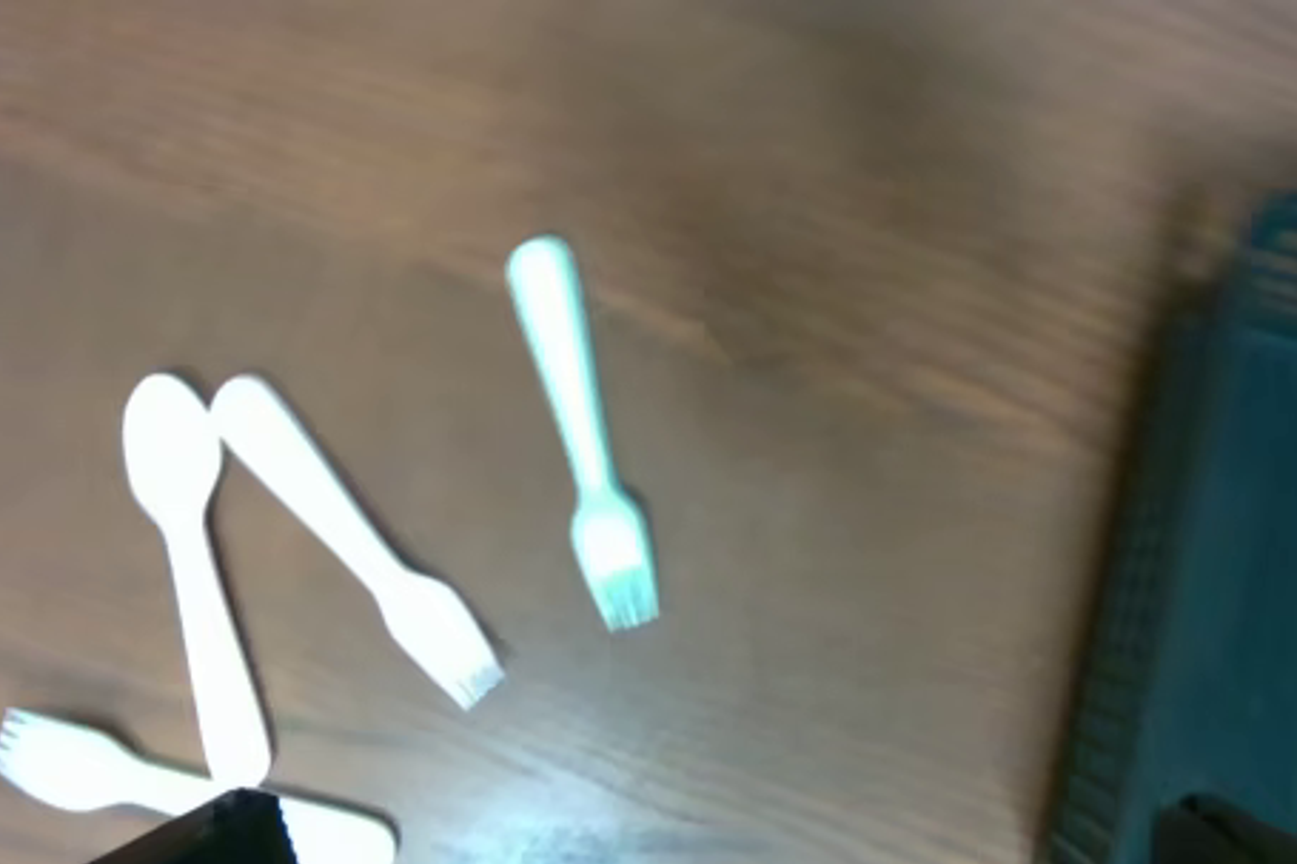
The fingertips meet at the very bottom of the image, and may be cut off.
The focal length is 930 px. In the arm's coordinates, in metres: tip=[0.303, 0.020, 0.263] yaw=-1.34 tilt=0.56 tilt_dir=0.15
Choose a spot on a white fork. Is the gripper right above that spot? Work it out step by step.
White fork: at (611, 546)
Spot straight below the gripper: (674, 667)
Offset right in the picture ≈ -0.026 m
Offset up in the picture ≈ 0.048 m
Picture right, in the arm's axes = (cos(yaw), sin(yaw)) = (cos(-1.34), sin(-1.34)) = (0.229, -0.973)
Picture up, in the arm's axes = (-sin(yaw), cos(yaw)) = (0.973, 0.229)
Move = offset right * picture right + offset up * picture up = -0.026 * (0.229, -0.973) + 0.048 * (0.973, 0.229) = (0.041, 0.036) m
Goal = tip + move = (0.303, 0.020) + (0.041, 0.036) = (0.344, 0.056) m
Distance to move = sqrt(0.041^2 + 0.036^2) = 0.055 m
Lined up (within 0.02 m)? 0.055 >= 0.02, so no
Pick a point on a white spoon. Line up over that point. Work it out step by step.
White spoon: at (169, 432)
Spot straight below the gripper: (674, 667)
Offset right in the picture ≈ -0.200 m
Offset up in the picture ≈ 0.091 m
Picture right, in the arm's axes = (cos(yaw), sin(yaw)) = (cos(-1.34), sin(-1.34)) = (0.229, -0.973)
Picture up, in the arm's axes = (-sin(yaw), cos(yaw)) = (0.973, 0.229)
Move = offset right * picture right + offset up * picture up = -0.200 * (0.229, -0.973) + 0.091 * (0.973, 0.229) = (0.043, 0.215) m
Goal = tip + move = (0.303, 0.020) + (0.043, 0.215) = (0.346, 0.235) m
Distance to move = sqrt(0.043^2 + 0.215^2) = 0.219 m
Lined up to begin with (within 0.02 m)? 0.219 >= 0.02, so no
